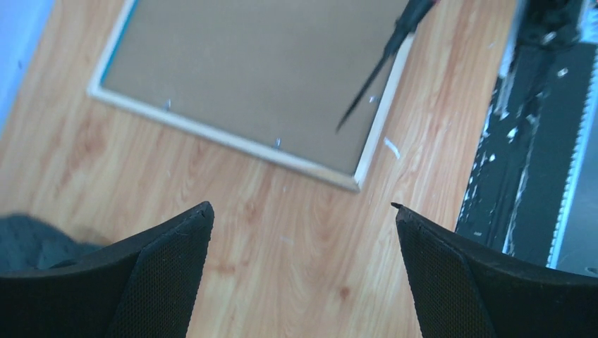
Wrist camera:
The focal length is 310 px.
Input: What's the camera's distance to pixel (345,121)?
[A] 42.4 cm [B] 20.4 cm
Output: [A] 42.4 cm
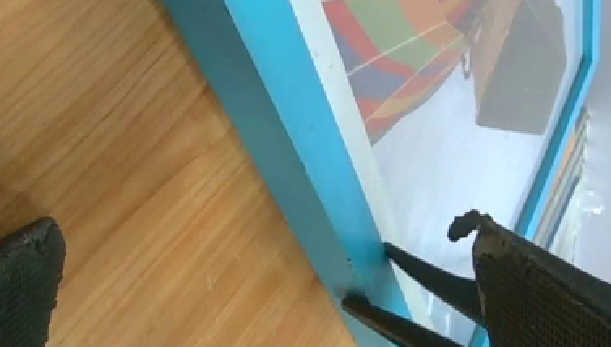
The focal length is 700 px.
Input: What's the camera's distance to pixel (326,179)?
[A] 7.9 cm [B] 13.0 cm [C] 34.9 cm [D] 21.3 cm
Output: [D] 21.3 cm
